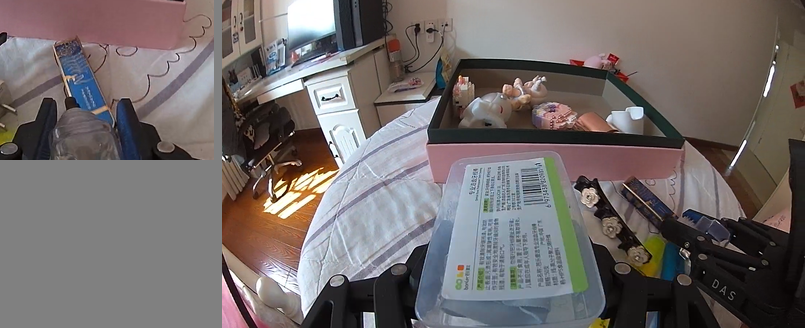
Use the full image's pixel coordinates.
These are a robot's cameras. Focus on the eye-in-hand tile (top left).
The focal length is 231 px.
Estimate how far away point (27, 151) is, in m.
0.078
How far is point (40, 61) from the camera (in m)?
0.174
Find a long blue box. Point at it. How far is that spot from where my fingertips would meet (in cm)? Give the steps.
Where the fingertips would meet: at (86, 111), depth: about 12.9 cm
Long blue box: at (82, 80), depth: about 14.4 cm
Ahead = object depth - fingertip depth = 14.4 - 12.9 = 1.5 cm
Right of the fingertips: about -0.3 cm
Down from the fingertips: about -1.6 cm
Total distance = sqrt(ahead^2 + right^2 + down^2) = sqrt(1.5^2 + (-0.3)^2 + (-1.6)^2) = 2.2 cm
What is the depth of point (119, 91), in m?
0.150
